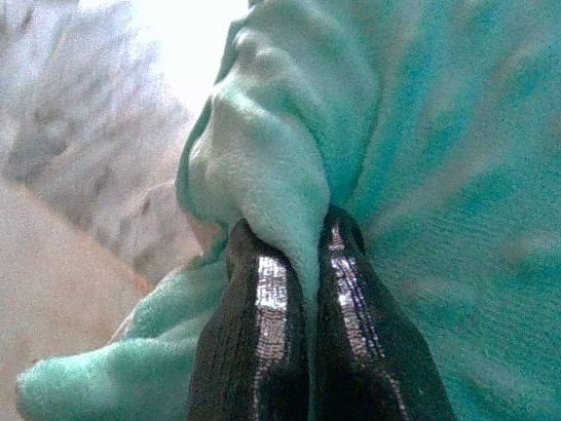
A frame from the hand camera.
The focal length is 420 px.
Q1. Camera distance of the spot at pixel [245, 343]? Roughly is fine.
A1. It's about 6 cm away.

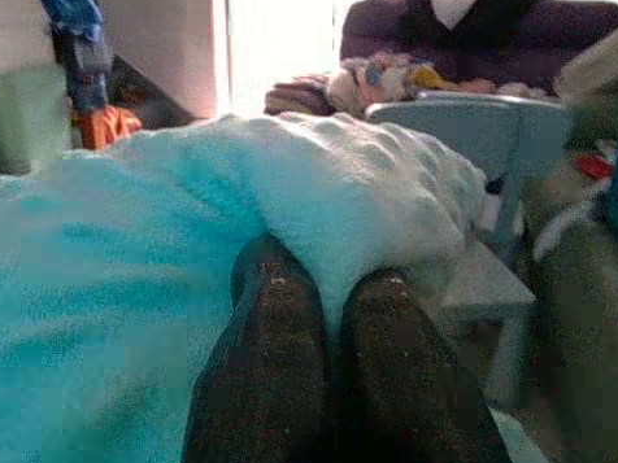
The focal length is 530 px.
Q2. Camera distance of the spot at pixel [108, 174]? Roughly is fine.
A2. It's about 12 cm away.

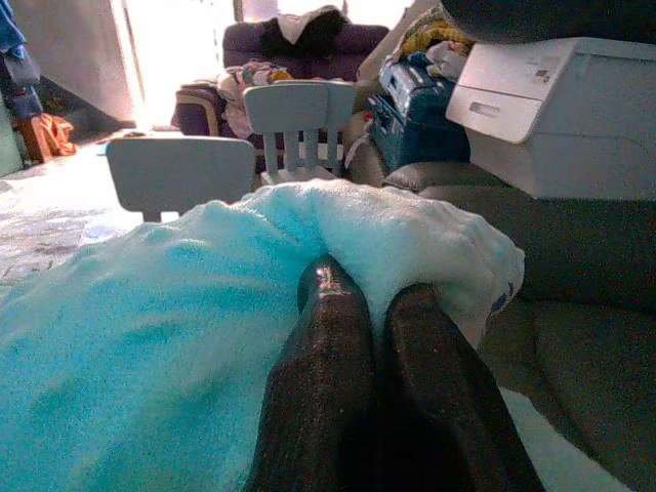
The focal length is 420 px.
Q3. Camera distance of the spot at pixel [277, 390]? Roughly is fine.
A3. It's about 6 cm away.

